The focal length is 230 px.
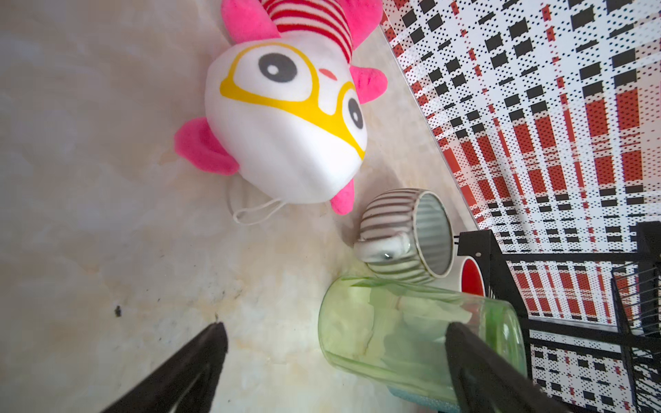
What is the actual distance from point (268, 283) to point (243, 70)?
5.52 inches

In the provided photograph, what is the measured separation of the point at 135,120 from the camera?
0.467 ft

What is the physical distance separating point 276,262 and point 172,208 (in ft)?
0.272

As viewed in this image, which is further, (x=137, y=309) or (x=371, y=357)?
(x=371, y=357)

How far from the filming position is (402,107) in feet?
1.319

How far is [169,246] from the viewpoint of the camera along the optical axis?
14.4 cm

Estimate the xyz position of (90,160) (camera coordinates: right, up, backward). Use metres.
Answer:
(-0.133, 0.022, -0.126)

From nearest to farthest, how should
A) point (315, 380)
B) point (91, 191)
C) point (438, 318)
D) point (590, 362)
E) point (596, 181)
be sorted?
point (91, 191)
point (438, 318)
point (315, 380)
point (596, 181)
point (590, 362)

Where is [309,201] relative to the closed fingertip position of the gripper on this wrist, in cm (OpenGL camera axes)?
(-1.8, 5.3, -7.3)

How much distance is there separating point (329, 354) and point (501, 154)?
53.9 cm

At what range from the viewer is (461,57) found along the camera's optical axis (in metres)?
0.426

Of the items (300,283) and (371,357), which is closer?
(371,357)

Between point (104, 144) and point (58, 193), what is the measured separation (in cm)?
3.2

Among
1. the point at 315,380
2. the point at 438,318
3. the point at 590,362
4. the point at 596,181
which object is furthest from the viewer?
the point at 590,362

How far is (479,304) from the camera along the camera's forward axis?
14.8cm

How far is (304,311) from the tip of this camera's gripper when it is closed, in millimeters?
118

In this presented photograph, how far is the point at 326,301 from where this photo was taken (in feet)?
0.708

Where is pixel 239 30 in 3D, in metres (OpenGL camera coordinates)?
(-0.062, 0.106, -0.151)

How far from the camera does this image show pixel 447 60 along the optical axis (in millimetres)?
439

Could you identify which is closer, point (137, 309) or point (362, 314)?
point (137, 309)

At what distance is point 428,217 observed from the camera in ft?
0.887

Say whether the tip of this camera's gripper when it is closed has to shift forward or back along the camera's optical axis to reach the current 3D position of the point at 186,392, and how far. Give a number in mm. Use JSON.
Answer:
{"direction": "back", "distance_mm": 20}

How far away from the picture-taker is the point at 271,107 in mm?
129

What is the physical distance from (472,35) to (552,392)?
95.6cm

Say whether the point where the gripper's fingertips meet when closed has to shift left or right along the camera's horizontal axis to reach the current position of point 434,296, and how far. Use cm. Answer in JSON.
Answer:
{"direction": "right", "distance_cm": 7.2}

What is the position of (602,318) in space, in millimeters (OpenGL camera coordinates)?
(809, -323, -697)

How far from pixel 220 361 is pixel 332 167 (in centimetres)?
11.1
